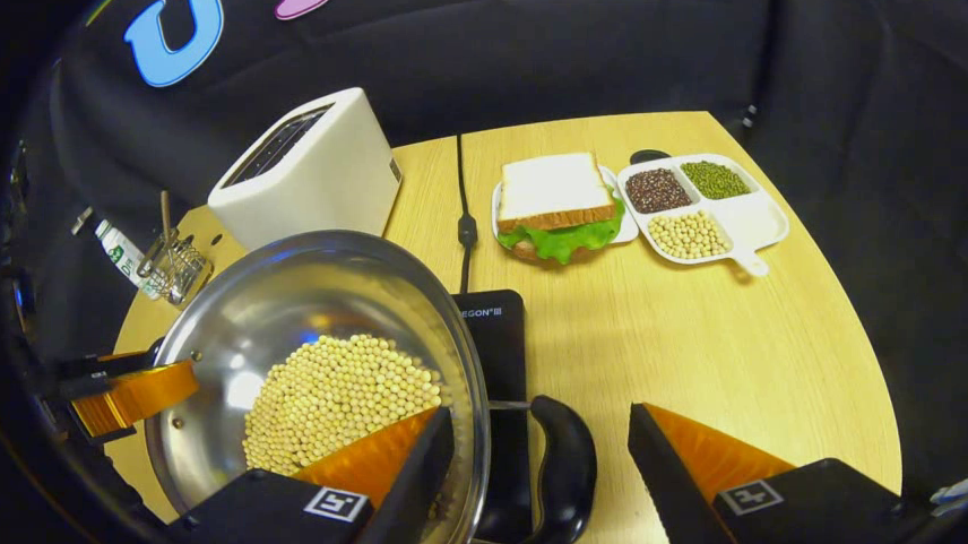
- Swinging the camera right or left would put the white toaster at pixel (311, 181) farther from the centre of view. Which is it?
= right
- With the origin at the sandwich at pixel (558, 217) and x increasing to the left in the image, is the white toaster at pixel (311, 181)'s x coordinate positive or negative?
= positive
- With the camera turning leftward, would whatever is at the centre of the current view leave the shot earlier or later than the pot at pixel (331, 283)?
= earlier
